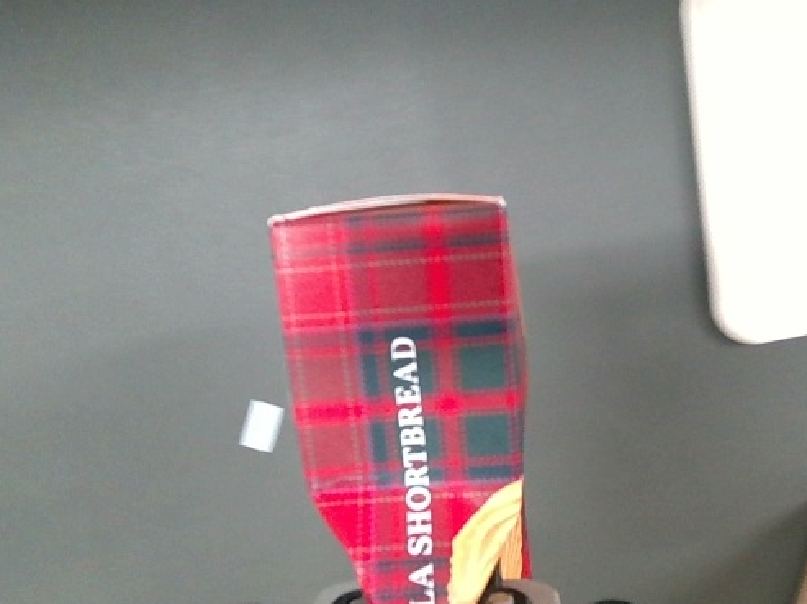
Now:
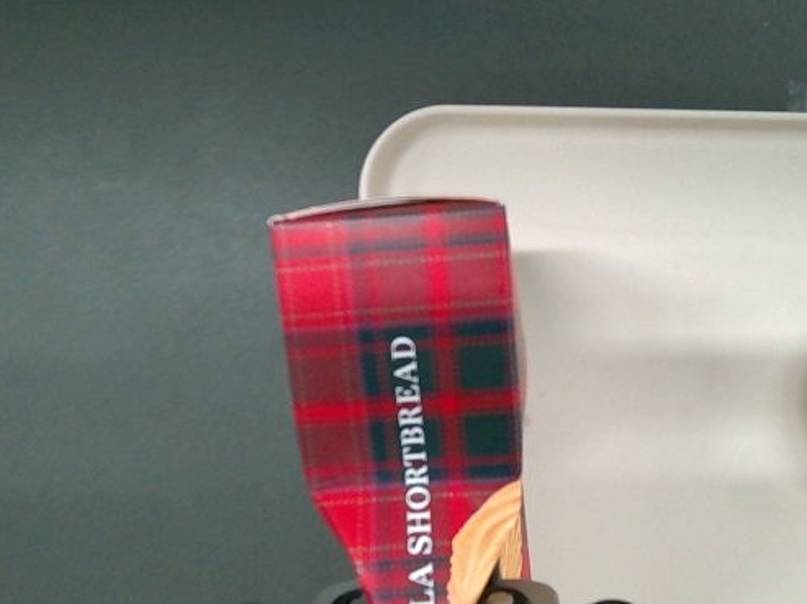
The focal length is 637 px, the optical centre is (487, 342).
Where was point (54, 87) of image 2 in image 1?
out of view
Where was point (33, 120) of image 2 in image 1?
[477, 4]
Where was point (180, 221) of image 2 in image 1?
[571, 53]
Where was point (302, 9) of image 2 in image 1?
out of view
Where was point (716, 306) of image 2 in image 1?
out of view
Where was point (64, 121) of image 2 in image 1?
[495, 1]
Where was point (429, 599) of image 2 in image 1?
moved
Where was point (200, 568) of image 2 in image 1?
[605, 269]
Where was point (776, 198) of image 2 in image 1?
out of view
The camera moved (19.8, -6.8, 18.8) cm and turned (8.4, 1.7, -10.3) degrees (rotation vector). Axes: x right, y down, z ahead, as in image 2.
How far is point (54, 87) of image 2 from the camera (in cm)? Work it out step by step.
Match in image 1: out of view, so can't triangulate
Depth by eye ≈ 25.3 cm
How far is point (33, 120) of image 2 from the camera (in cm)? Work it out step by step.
Match in image 1: (477, 4)
Lens distortion: small
Corrected for the turn = (477, 4) rotated by (-8.4, -1.7, 10.3) degrees = (508, 117)
Disparity in x = 508 − 33 = 475 px
Pixels from centre = 508 − 487 = 21 px
Depth = (focal length × move right − pixels from centre × move ahead) / disparity = (637 × 19.8 − 21 × 18.8) / 475 = (12612.6 − 394.8) / 475 = 12217.8 / 475 = 25.7 cm
